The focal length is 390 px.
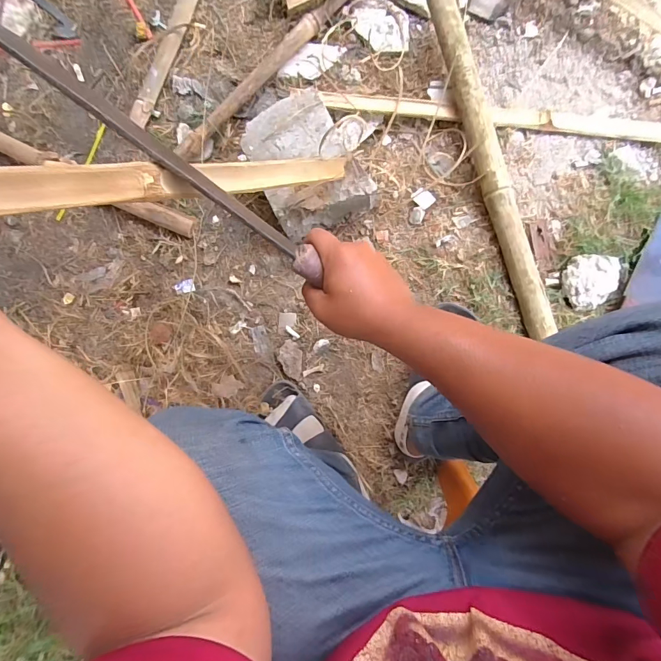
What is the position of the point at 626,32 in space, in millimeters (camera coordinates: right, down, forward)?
(484, -489, 669)

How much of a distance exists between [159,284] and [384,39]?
0.587 m

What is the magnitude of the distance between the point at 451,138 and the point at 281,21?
0.376 metres

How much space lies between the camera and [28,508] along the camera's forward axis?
0.197 metres

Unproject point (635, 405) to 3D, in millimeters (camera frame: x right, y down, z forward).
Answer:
(182, 45, 244)

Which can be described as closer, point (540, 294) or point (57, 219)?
point (540, 294)

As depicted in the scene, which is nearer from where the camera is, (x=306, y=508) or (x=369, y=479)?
(x=306, y=508)

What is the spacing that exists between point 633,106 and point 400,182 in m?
0.392

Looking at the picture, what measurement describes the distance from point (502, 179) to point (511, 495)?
1.521 feet

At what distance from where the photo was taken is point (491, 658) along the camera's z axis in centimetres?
23.5

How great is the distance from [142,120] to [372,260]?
1.923ft

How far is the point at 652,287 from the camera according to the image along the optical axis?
0.635m

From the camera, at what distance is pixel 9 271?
0.722 metres

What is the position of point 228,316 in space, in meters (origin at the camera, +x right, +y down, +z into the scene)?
(-0.191, -0.025, 0.712)

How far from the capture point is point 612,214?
0.634 meters

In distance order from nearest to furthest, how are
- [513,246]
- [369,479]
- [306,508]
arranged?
1. [306,508]
2. [513,246]
3. [369,479]

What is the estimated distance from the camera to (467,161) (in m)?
0.663

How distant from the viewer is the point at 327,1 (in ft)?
2.177

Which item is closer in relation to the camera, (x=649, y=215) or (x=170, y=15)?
(x=649, y=215)

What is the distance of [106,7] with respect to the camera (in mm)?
704

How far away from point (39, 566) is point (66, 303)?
658 mm

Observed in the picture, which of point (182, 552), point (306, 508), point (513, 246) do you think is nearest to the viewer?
point (182, 552)

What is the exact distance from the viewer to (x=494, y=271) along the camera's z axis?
2.117 ft
